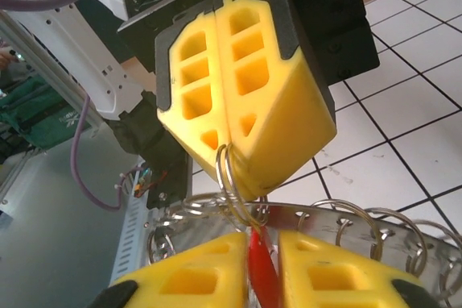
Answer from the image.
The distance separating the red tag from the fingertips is 0.4 inches.
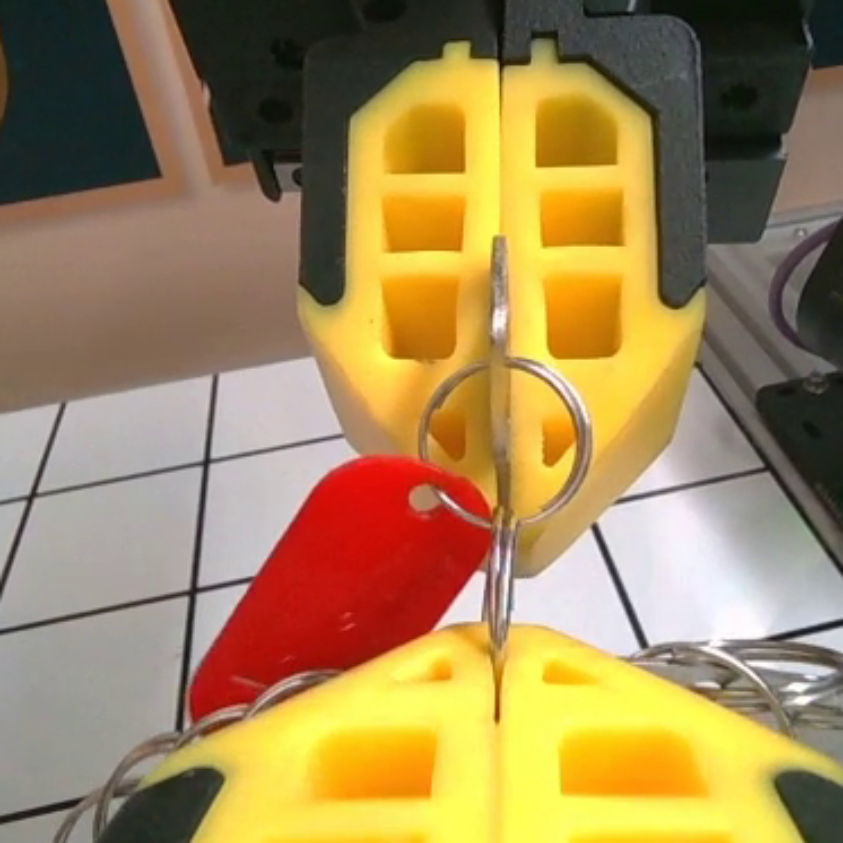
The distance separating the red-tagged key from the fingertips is 0.7 inches.
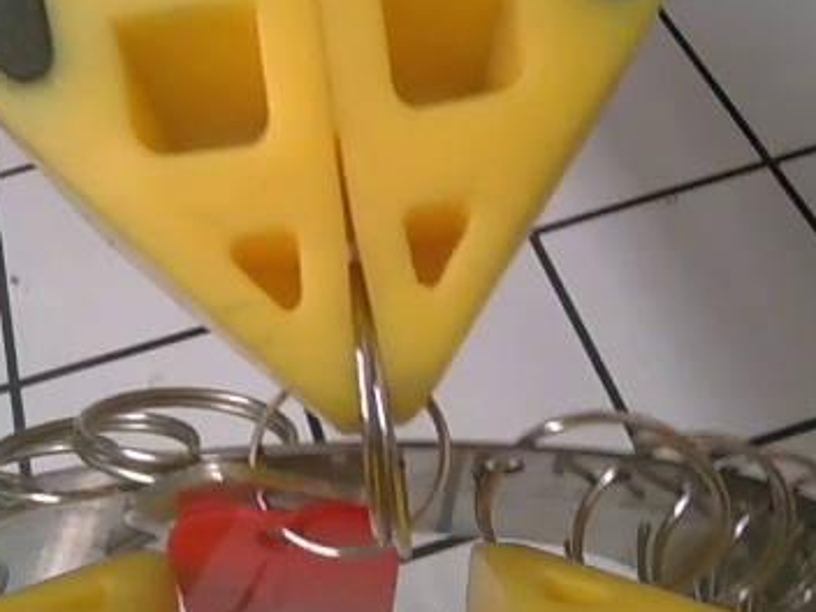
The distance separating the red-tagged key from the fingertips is 0.3 inches.
